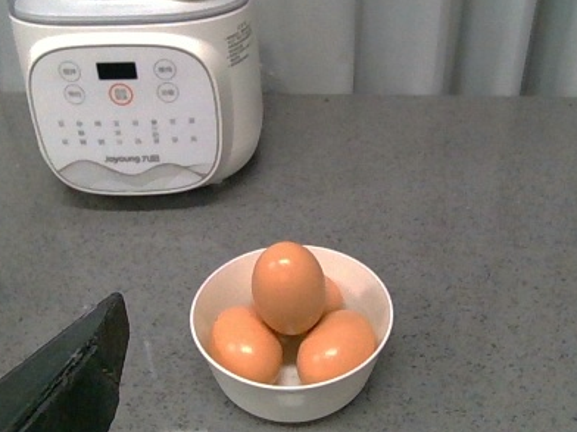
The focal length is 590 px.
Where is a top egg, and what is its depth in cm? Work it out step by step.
Pixel: (289, 291)
Edges: (288, 241), (288, 334)
Size in the image = 334 - 241 = 93 px
Physical size ≈ 5.2 cm
Distance = focal length · physical size / size in the image = 590 · 5.2 / 93 = 33.0 cm
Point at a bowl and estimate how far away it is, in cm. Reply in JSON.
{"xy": [286, 401], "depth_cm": 30.8}
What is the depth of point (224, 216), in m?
0.509
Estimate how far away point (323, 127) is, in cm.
66.1
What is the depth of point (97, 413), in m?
0.088
